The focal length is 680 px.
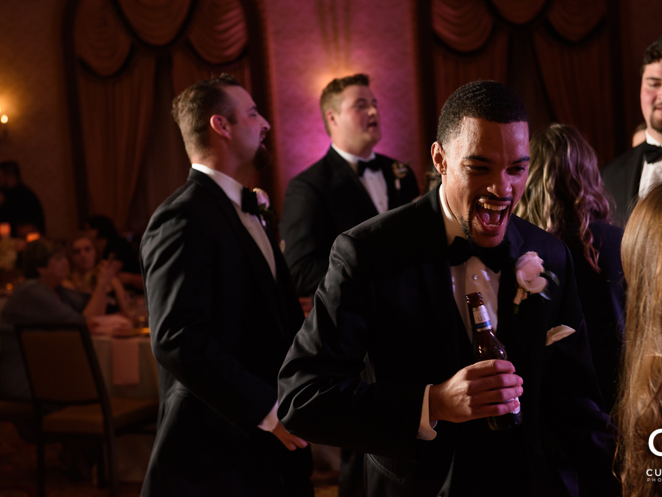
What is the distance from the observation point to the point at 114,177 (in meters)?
7.92

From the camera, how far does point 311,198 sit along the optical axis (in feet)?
10.8

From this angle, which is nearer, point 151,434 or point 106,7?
point 151,434

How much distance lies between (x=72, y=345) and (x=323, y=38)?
191 inches

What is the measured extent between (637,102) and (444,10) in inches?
89.2

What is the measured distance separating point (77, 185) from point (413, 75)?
4.00 meters

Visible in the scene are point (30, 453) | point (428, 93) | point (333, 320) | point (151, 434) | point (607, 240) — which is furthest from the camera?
point (428, 93)

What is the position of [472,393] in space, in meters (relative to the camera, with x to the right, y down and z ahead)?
(0.26, 0.26, 1.23)

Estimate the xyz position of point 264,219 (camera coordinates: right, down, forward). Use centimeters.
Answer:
(-24, -10, 244)

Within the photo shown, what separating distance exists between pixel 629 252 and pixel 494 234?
0.26m

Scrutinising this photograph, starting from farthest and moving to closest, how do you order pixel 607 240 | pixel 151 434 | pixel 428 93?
pixel 428 93
pixel 151 434
pixel 607 240

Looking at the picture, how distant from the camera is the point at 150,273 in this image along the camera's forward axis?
2075 millimetres

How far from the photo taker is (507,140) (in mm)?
1338

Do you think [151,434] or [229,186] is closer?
[229,186]

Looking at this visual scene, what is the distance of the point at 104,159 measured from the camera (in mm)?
7912

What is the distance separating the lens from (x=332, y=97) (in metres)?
3.79

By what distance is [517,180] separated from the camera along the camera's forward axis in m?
1.36

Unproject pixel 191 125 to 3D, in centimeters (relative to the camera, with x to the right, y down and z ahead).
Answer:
(-48, -42, 234)

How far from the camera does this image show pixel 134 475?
12.9 ft

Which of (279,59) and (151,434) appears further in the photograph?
(279,59)

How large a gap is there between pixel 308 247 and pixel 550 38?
17.2 feet

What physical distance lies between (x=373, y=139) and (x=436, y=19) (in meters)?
4.09

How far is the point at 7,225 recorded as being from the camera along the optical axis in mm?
6539
